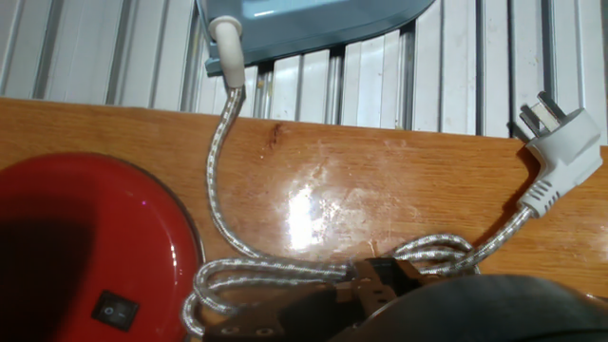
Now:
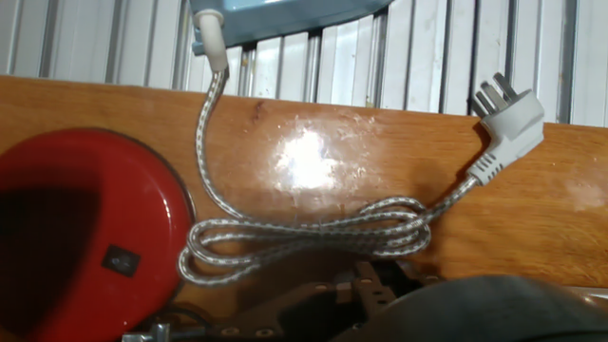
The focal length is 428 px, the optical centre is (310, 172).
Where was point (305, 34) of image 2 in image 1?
[326, 52]
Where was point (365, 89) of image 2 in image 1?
[393, 111]
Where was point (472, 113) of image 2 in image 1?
[514, 136]
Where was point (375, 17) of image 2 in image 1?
[401, 34]
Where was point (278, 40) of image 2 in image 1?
[297, 58]
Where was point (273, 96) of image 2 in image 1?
[292, 118]
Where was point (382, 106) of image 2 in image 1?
[414, 128]
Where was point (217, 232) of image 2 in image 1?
[228, 275]
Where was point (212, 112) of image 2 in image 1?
[226, 135]
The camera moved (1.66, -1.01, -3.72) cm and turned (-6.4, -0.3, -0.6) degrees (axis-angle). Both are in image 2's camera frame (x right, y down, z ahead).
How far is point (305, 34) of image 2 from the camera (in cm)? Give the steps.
In image 1: (326, 52)
Lens distortion: small
Without the rotation = (326, 52) rotated by (6.4, 0.3, 0.6) degrees = (330, -1)
Parallax in y = -1 - 34 = -35 px
Pixels from centre = -1 - 172 = -173 px
Depth = (focal length × move down - pixels from centre × move ahead) / parallax = (428 × (-1.01) - (-173) × (-3.72)) / (-35) = (-432.28 - 643.56) / (-35) = -1075.84 / (-35) = 30.7 cm
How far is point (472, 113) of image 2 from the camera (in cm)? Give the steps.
In image 1: (514, 136)
Lens distortion: small
Without the rotation = (514, 136) rotated by (6.4, 0.3, 0.6) degrees = (521, 89)
Parallax in x = 521 - 472 = 49 px
Pixels from centre = 521 - 310 = 211 px
Depth = (focal length × move right - pixels from centre × move ahead) / parallax = (428 × 1.66 - 211 × (-3.72)) / 49 = (710.48 - (-784.92)) / 49 = 1495.4 / 49 = 30.5 cm
